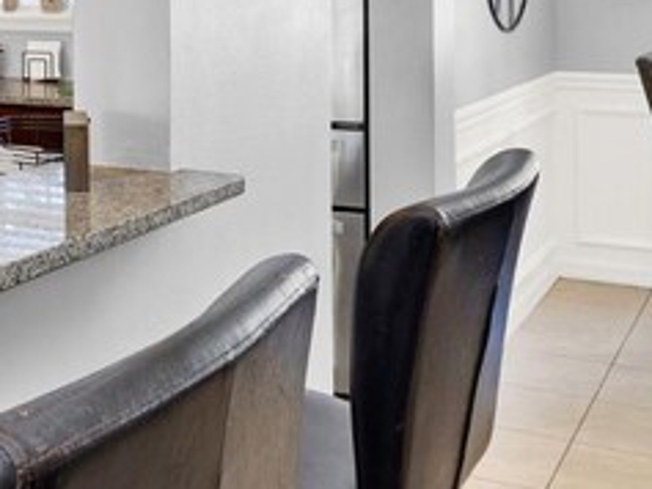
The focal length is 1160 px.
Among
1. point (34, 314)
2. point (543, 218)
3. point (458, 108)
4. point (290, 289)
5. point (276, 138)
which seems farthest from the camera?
point (543, 218)

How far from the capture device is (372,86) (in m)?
3.52

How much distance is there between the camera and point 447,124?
11.5ft

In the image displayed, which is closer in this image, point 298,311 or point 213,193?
point 298,311

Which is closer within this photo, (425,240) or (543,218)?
(425,240)

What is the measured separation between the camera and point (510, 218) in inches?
56.4

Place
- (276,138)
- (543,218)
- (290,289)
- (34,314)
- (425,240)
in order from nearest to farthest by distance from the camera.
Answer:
(290,289)
(425,240)
(34,314)
(276,138)
(543,218)

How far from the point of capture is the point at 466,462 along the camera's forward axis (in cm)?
158

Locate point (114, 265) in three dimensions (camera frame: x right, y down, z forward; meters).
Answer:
(-0.33, 0.03, 1.81)

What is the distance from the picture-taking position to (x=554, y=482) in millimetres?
3154

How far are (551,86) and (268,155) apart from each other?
3015 mm

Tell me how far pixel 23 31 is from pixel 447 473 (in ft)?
11.7

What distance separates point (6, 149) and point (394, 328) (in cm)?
134

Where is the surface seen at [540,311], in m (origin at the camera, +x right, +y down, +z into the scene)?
(0.83, 0.25, 4.68)

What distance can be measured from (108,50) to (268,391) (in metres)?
1.20

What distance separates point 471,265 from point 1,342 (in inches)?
26.7

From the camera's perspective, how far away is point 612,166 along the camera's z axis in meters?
5.08

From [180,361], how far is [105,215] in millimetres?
960

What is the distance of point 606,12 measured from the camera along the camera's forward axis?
4970mm

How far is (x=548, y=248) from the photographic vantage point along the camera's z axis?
4.99 metres

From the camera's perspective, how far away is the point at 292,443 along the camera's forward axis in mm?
977

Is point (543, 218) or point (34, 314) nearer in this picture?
point (34, 314)

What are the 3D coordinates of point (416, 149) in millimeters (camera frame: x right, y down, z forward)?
(268, -286, 3477)
